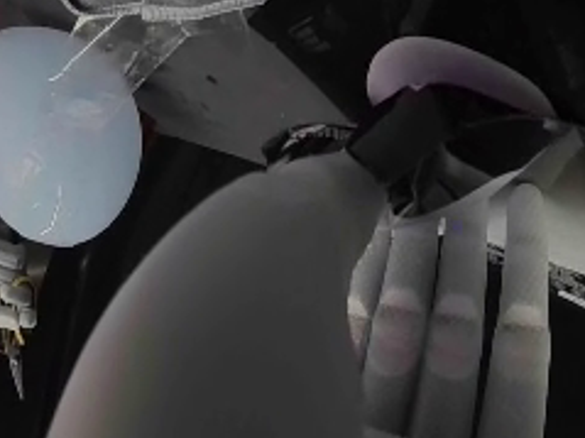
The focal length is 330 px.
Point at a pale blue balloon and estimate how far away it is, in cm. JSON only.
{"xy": [55, 133], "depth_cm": 23.8}
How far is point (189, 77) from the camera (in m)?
0.267
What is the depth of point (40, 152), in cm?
23.9
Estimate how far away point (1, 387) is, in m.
1.166
